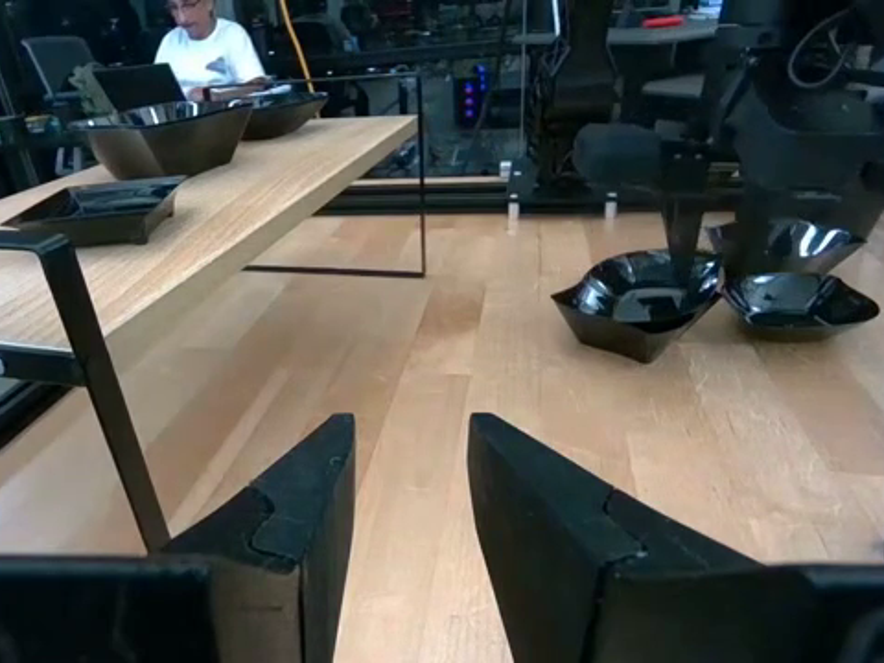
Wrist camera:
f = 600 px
the glossy square plate at column 632, row 310 measured width (inches)	4
camera-to-glossy square plate at column 632, row 310 distance (inches)	16
